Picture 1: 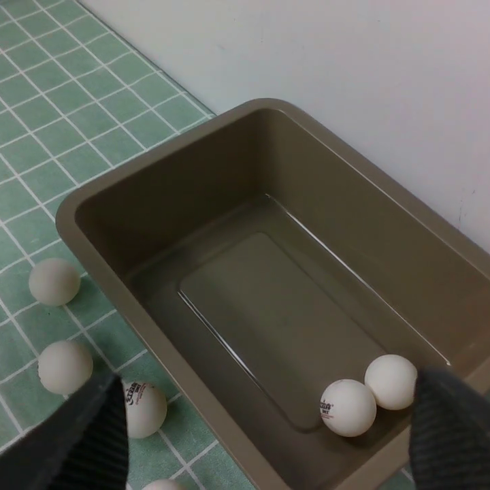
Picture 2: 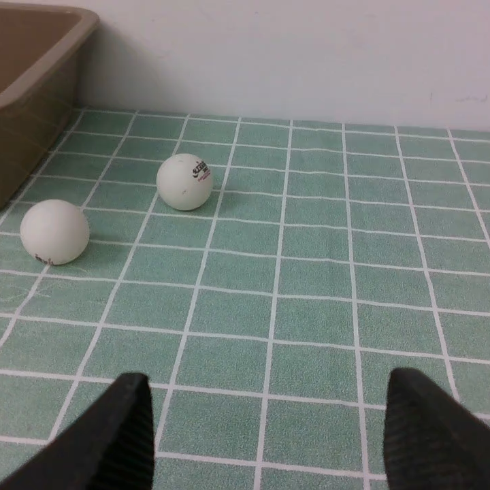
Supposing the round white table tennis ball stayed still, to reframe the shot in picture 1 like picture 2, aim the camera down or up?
down

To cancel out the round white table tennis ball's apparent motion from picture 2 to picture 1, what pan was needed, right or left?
right

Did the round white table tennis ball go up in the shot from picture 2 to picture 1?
no

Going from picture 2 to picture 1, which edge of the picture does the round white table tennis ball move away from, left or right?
left

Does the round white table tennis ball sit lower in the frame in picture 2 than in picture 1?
no

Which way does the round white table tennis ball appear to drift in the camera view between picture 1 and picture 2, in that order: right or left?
left

